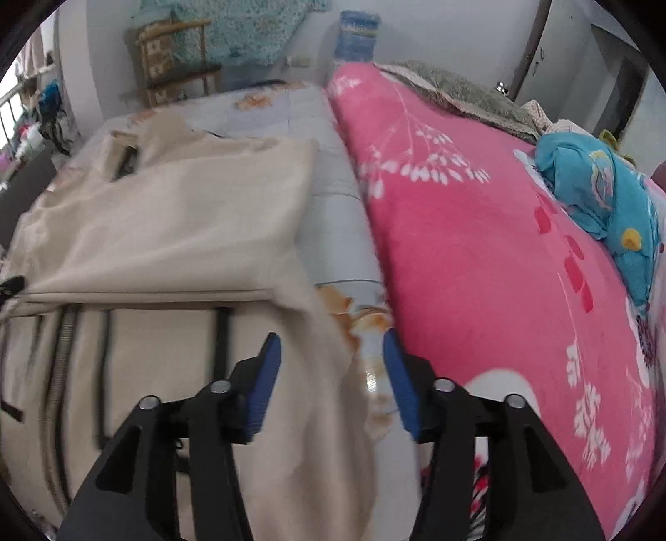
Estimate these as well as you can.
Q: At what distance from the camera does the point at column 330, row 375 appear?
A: Approx. 14.8 cm.
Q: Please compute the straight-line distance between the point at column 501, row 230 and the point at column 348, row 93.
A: Approx. 40.5 cm.
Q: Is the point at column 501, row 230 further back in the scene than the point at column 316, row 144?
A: No.
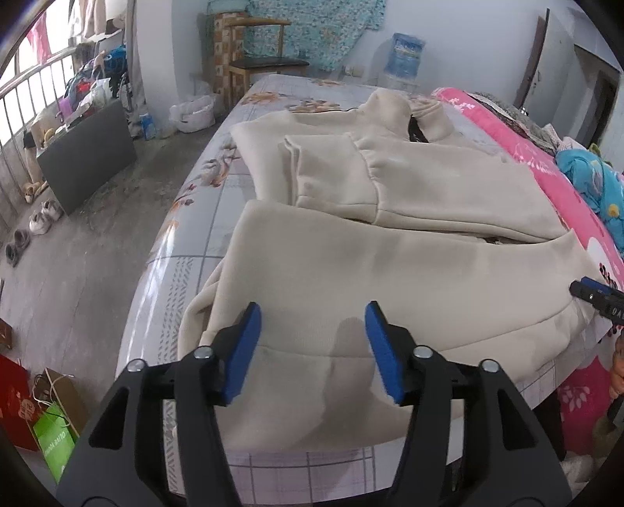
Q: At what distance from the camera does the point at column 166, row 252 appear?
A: Approx. 15.6 cm.
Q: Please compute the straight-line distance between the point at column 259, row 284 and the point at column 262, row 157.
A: Approx. 12.4 cm.
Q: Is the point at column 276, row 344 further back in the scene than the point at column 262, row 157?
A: No.
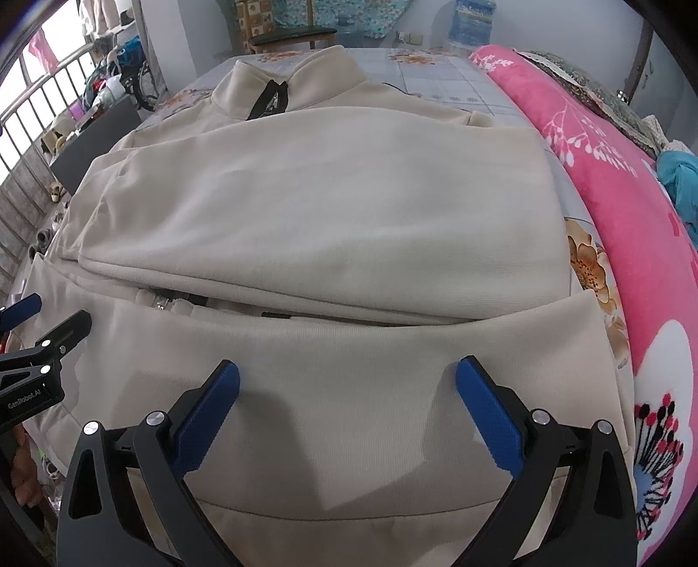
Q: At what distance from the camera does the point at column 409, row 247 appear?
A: Approx. 12.1 cm.
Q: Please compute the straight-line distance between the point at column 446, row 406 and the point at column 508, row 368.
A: Approx. 3.3 cm.
